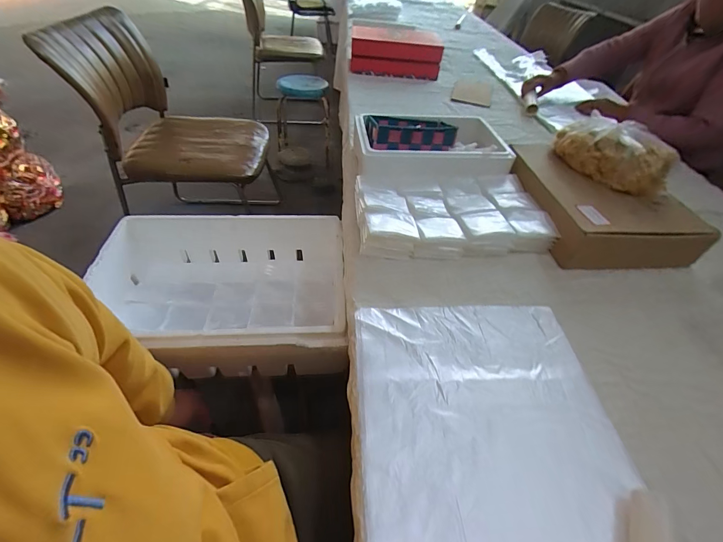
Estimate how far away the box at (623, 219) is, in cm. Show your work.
Endpoints: (511, 169), (712, 246)
Real size ≈ 42.6 cm
Size in the image = √((712 - 511)² + (246 - 169)²) = 215 px
Focal length ≈ 340 px
Distance = focal length · real size / size in the image = 340 · 42.6 / 215 = 67.4 cm
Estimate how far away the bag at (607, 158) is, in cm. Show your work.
Endpoints: (555, 134), (665, 186)
Real size ≈ 23.5 cm
Size in the image = √((665 - 555)² + (186 - 134)²) = 122 px
Distance = focal length · real size / size in the image = 340 · 23.5 / 122 = 65.5 cm
